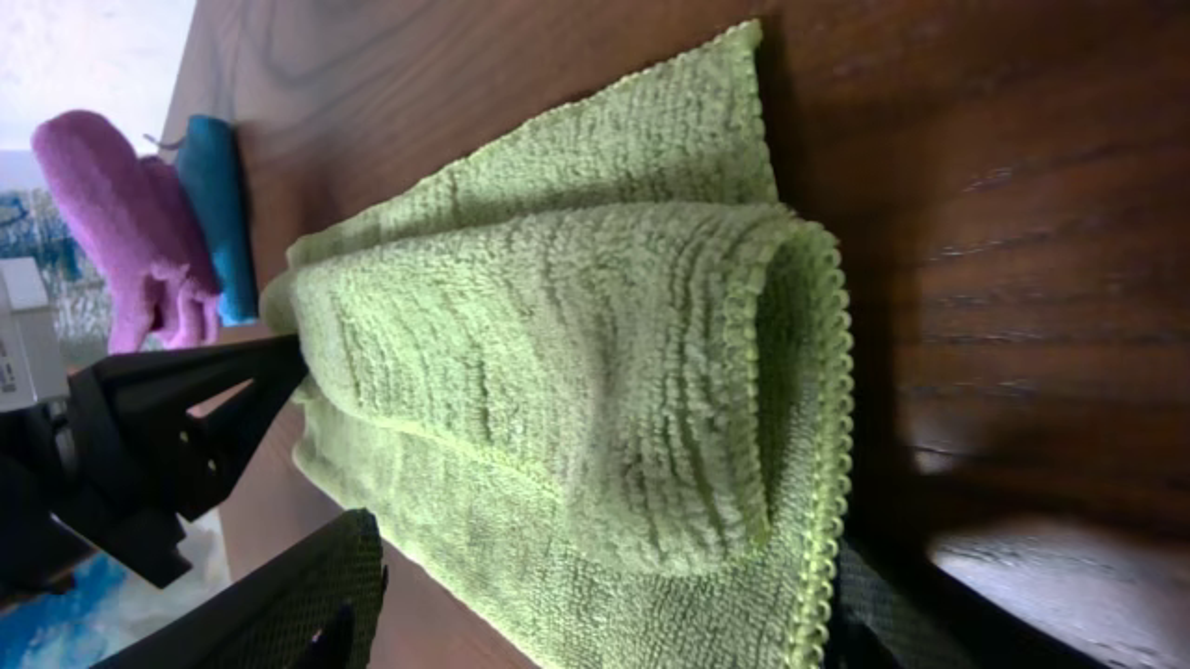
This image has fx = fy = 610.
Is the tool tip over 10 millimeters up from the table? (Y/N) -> Y
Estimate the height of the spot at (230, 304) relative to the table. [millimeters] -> about 17 millimeters
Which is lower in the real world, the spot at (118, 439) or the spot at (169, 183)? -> the spot at (169, 183)
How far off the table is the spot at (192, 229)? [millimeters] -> about 31 millimeters
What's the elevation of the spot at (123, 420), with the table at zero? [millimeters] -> about 86 millimeters
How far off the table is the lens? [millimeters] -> about 84 millimeters
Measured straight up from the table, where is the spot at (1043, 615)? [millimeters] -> about 0 millimeters
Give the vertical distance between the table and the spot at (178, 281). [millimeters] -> about 44 millimeters
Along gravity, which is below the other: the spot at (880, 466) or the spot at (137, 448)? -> the spot at (880, 466)
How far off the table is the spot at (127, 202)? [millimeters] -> about 64 millimeters
